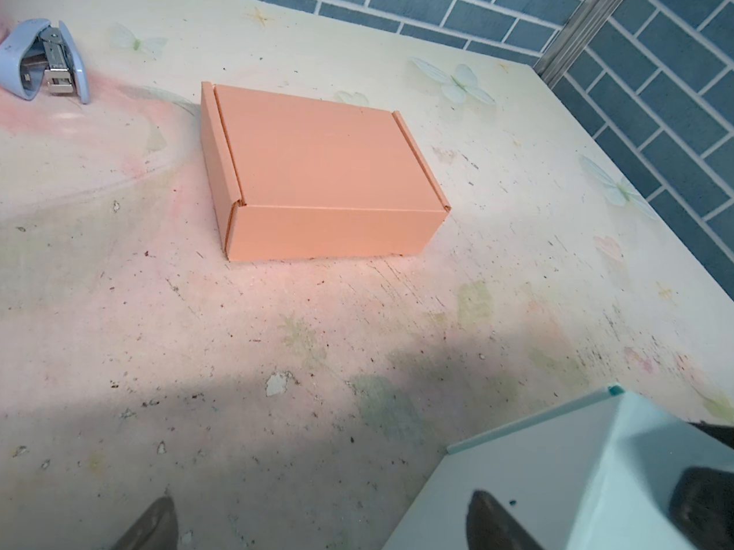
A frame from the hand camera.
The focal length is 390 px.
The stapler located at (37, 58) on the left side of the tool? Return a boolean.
true
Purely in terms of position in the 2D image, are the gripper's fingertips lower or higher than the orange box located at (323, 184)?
lower
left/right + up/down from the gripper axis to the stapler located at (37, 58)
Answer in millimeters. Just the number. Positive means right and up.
[-172, 98]
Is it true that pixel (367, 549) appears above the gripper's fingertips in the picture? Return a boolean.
false
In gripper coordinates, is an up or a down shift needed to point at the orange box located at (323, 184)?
up
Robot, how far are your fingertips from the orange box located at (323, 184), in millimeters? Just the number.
181
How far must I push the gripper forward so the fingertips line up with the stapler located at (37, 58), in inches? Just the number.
8.6
